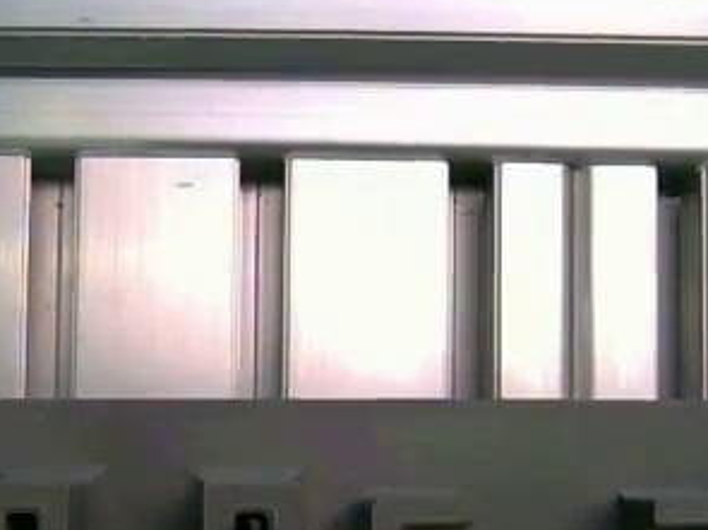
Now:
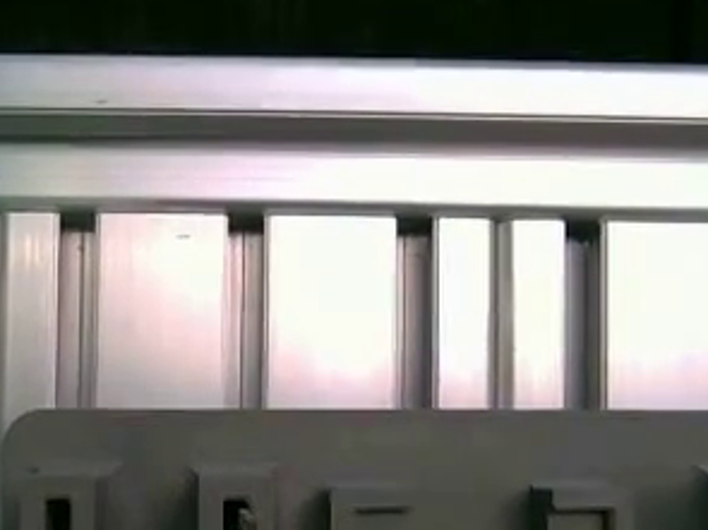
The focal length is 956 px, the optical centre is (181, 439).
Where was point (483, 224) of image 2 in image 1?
[556, 171]
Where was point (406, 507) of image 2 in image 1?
[467, 522]
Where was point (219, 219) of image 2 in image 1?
[229, 164]
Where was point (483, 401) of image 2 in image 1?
[556, 390]
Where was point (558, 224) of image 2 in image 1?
[648, 171]
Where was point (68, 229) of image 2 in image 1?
[42, 178]
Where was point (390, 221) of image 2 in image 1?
[440, 168]
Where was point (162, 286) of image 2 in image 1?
[158, 247]
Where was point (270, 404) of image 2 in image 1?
[291, 393]
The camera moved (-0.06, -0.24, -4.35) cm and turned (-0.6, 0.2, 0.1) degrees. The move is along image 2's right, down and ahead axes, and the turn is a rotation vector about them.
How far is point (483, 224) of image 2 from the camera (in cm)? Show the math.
In image 1: (556, 171)
Lens distortion: small
Corrected for the turn = (556, 171) rotated by (0.6, -0.2, -0.1) degrees = (553, 160)
Parallax in x = 553 - 483 = 70 px
Pixels from centre = 553 - 181 = 372 px
Depth = (focal length * move right - pixels from centre * move ahead) / parallax = (956 * (-0.06) - 372 * (-4.35)) / 70 = (-57.36 - (-1618.2)) / 70 = 1560.84 / 70 = 22.3 cm
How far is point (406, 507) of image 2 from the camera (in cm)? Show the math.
In image 1: (467, 522)
Lens distortion: small
Corrected for the turn = (467, 522) rotated by (0.6, -0.2, -0.1) degrees = (463, 511)
Parallax in x = 463 - 406 = 57 px
Pixels from centre = 463 - 181 = 282 px
Depth = (focal length * move right - pixels from centre * move ahead) / parallax = (956 * (-0.06) - 282 * (-4.35)) / 57 = (-57.36 - (-1226.7)) / 57 = 1169.34 / 57 = 20.5 cm
